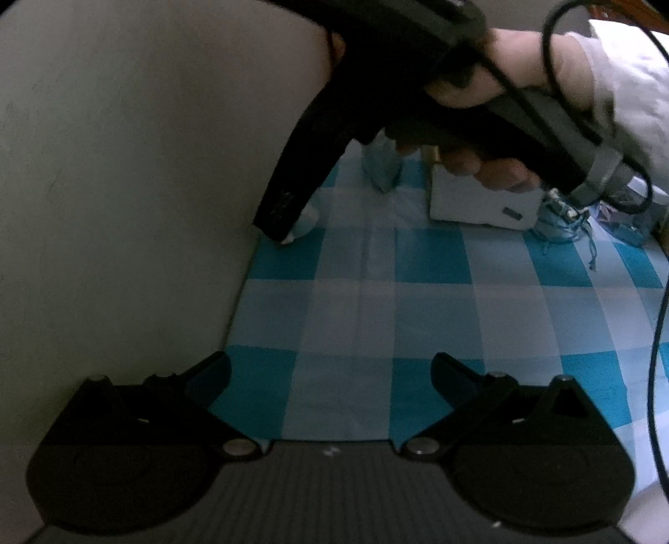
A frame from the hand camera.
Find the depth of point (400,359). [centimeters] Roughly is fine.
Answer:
about 17 cm
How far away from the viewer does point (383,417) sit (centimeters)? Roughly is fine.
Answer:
about 15 cm
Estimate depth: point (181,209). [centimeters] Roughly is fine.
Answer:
about 15 cm
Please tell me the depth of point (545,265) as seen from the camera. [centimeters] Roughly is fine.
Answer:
about 20 cm
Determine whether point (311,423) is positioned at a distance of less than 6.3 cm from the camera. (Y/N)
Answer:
N
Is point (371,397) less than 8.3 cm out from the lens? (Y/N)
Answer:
N
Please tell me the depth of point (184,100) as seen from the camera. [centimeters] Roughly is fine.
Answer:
about 13 cm
